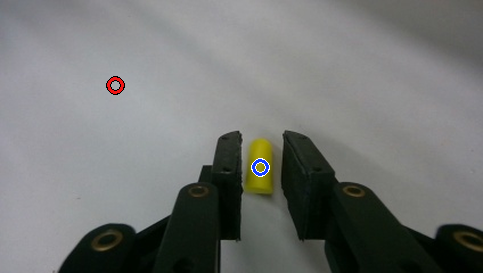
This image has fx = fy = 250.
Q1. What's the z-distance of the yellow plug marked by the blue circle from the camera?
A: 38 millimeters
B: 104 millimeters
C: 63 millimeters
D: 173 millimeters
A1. B

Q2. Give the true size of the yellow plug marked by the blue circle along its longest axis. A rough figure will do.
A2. 24 millimeters

